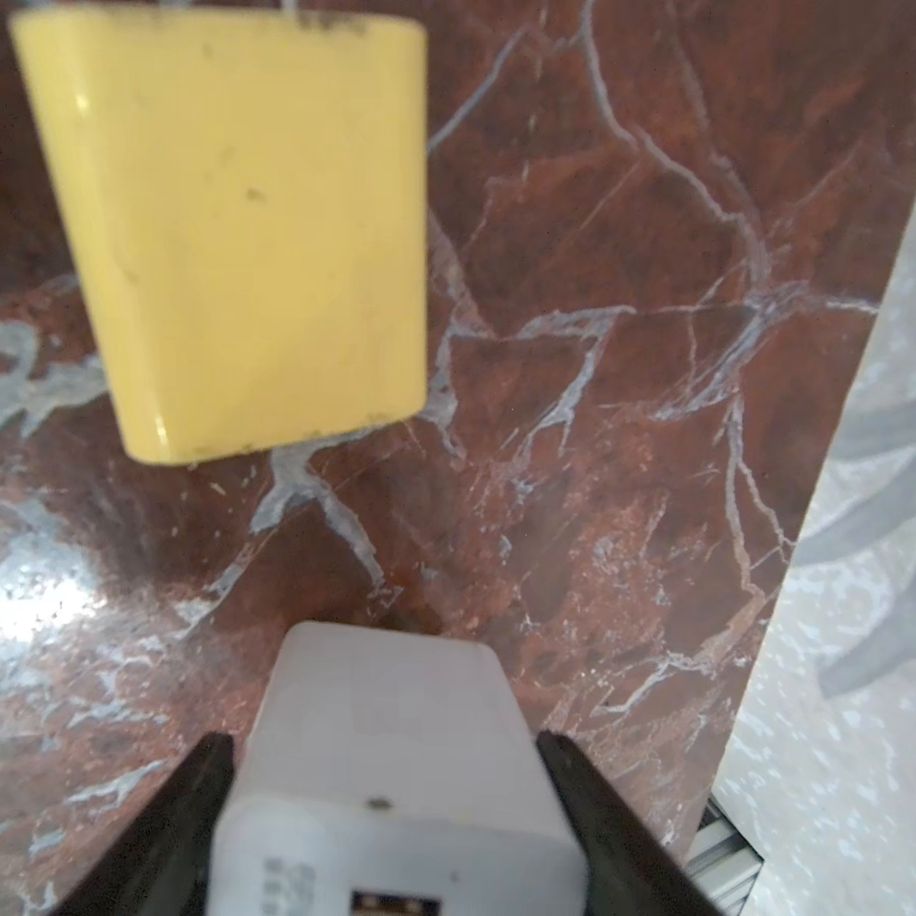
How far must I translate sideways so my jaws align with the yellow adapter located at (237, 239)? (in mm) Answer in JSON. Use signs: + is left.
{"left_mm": 16}

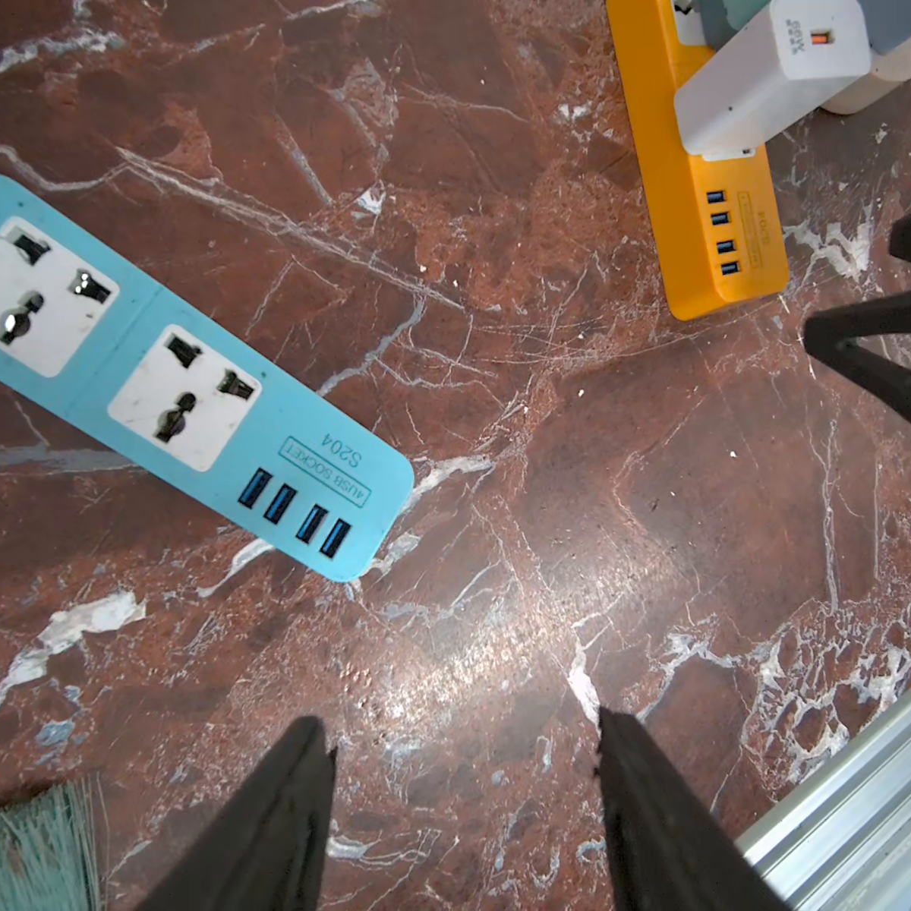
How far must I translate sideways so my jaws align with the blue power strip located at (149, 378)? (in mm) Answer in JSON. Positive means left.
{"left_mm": 99}

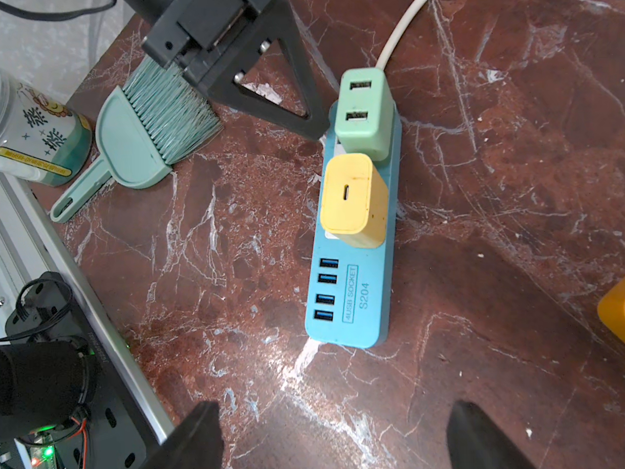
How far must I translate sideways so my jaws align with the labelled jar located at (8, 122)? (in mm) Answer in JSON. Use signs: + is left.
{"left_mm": 286}

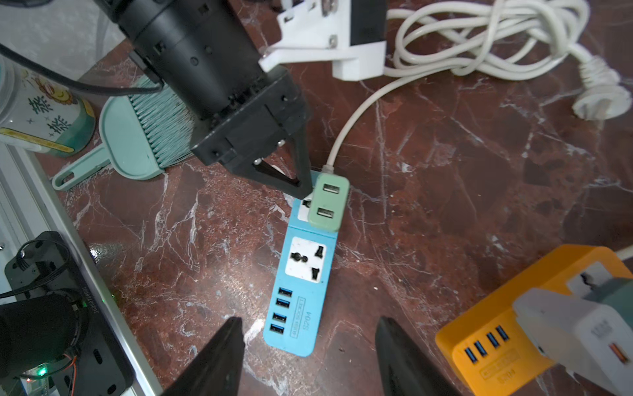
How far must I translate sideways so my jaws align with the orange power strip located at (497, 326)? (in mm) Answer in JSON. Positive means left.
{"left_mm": -157}

